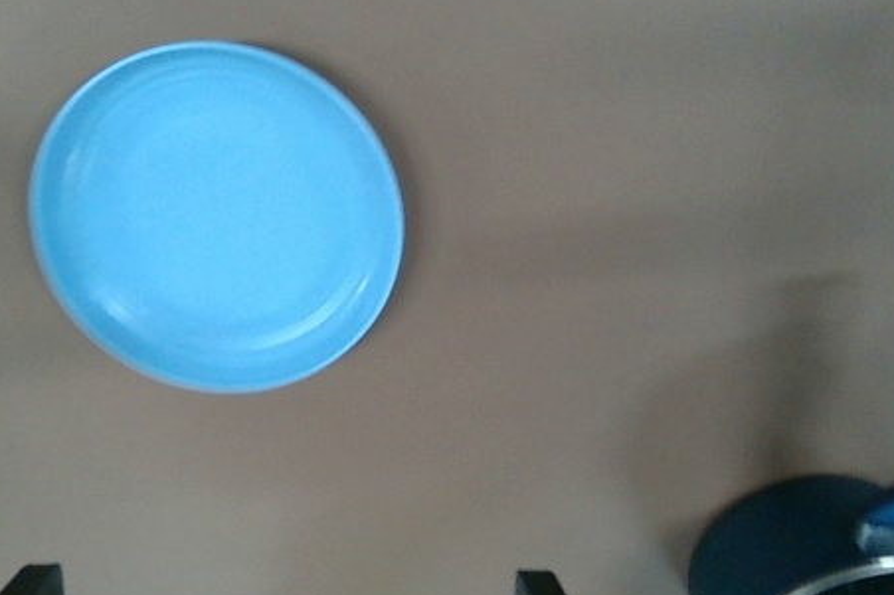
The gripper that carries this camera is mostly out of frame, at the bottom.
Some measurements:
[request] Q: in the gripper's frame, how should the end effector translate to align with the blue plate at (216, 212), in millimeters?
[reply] Left 59 millimetres and up 83 millimetres
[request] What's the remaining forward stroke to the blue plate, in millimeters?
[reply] 270 millimetres
